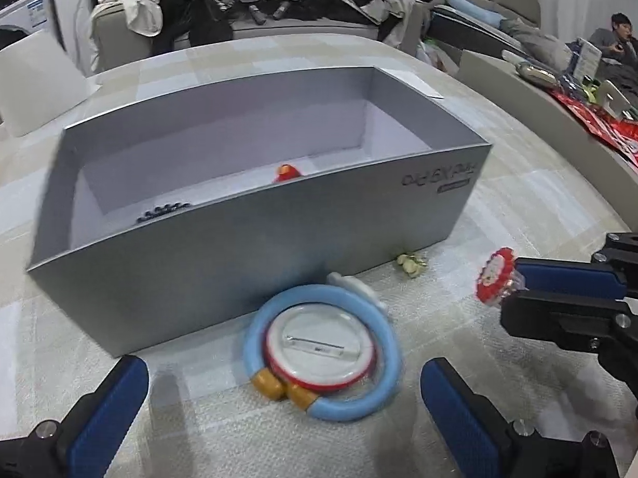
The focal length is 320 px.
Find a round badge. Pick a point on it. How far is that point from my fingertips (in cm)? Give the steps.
Where the fingertips would meet: at (282, 355), depth ~ 13.1 cm
Round badge: at (318, 347), depth ~ 11.7 cm
Forward = object depth - fingertip depth = 11.7 - 13.1 = -1.4 cm
Right of the fingertips ~ 1.4 cm
Down from the fingertips ~ -0.7 cm
Distance = sqrt(forward**2 + right**2 + down**2) = sqrt((-1.4)**2 + 1.4**2 + (-0.7)**2) = 2.1 cm
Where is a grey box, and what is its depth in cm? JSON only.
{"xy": [390, 167], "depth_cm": 9.9}
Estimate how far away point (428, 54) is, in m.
1.20
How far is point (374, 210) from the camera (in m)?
0.11
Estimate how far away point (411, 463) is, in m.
0.10
